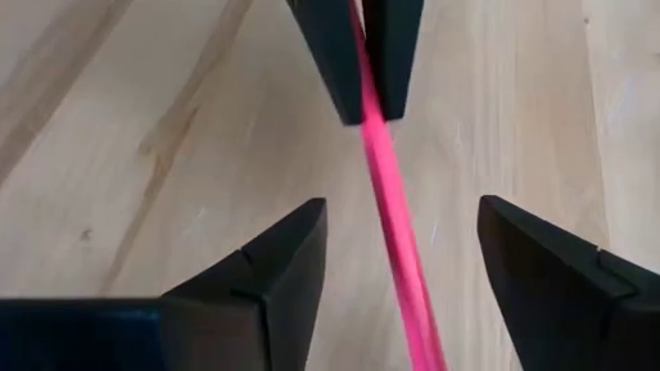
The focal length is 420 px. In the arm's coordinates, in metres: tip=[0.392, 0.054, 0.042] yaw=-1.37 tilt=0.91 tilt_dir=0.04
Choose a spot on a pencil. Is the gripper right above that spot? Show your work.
Pencil: pixel (393, 211)
Going straight down, the gripper lands at: (360, 263)
Offset right in the picture ≈ -0.006 m (measured in the arm's xy plane; from this camera angle, the point appears right of the landing spot)
Offset up in the picture ≈ -0.005 m (measured in the arm's xy plane; from this camera angle, the point appears above the landing spot)
Picture right, in the arm's axes = (cos(yaw), sin(yaw)) = (cos(-1.37), sin(-1.37)) = (0.199, -0.980)
Picture up, in the arm's axes = (-sin(yaw), cos(yaw)) = (0.980, 0.199)
Move = offset right · picture right + offset up · picture up = -0.006 · (0.199, -0.980) + (-0.005) · (0.980, 0.199) = (-0.006, 0.005) m
Goal = tip + move = (0.392, 0.054) + (-0.006, 0.005) = (0.386, 0.059) m
Length of the move = √((-0.006)² + 0.005²) = 0.008 m
Lined up (within 0.02 m)? 0.008 < 0.02, so yes
